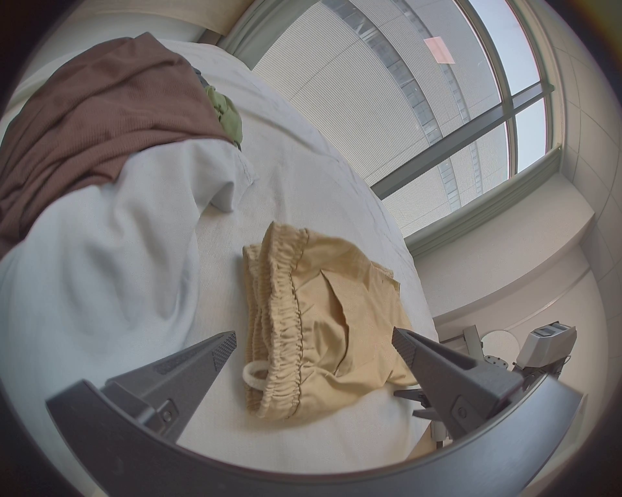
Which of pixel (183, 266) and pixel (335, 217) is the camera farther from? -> pixel (335, 217)
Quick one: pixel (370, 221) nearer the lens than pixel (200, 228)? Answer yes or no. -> no
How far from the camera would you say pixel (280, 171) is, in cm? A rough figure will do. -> 30 centimetres
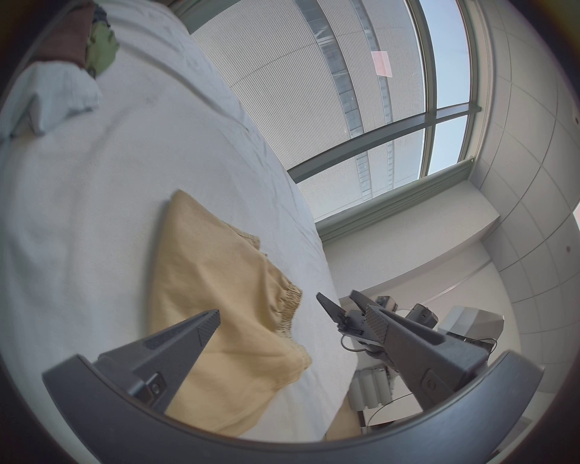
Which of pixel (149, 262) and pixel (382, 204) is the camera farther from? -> pixel (382, 204)
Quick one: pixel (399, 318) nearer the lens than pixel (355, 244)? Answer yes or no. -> yes
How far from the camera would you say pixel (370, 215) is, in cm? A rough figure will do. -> 182 centimetres
